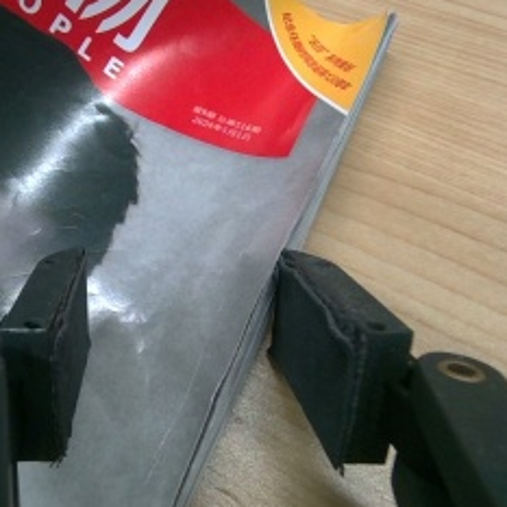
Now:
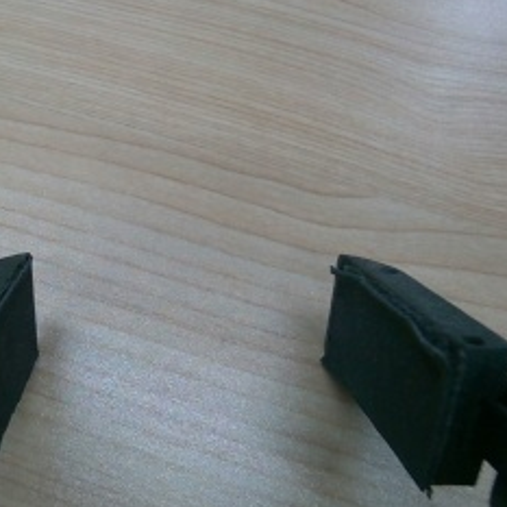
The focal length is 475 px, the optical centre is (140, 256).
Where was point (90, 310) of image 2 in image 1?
hidden
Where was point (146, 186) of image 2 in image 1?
[433, 237]
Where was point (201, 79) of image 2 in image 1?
[491, 125]
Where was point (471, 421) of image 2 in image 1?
on the gripper
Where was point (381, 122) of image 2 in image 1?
out of view
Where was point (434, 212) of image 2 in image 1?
out of view
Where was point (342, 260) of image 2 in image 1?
on the gripper
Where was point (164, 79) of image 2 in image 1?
[447, 120]
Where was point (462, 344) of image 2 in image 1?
on the gripper
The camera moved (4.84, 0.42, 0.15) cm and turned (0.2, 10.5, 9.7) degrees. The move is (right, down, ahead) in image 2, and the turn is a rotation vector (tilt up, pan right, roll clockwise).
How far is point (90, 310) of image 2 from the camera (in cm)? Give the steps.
Match in image 1: hidden, so can't triangulate
Estimated depth ≈ 11.4 cm
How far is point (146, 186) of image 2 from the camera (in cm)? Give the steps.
Match in image 1: (433, 237)
Lens distortion: small
With the camera's turn undone = (433, 237) rotated by (-0.2, -10.5, -9.7) degrees = (318, 202)
Shift in x = 318 - 146 = 172 px
Pixels from centre = 318 - 140 = 178 px
Depth = (focal length · move right - pixels from centre · move ahead) / shift = (475 · 4.84 - 178 · 0.15) / 172 = (2299 - 26.7) / 172 = 2272.3 / 172 = 13.2 cm
